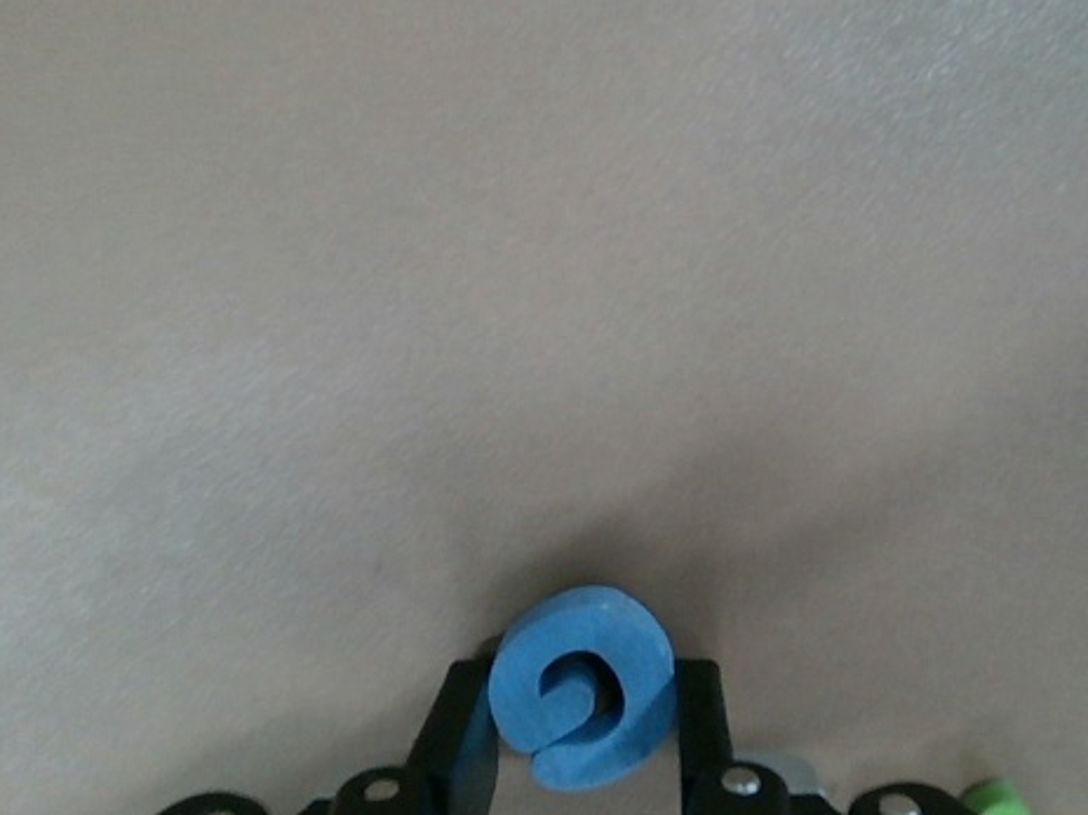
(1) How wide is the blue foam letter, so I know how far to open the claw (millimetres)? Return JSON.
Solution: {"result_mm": 32}
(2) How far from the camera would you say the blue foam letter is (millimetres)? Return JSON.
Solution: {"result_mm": 147}
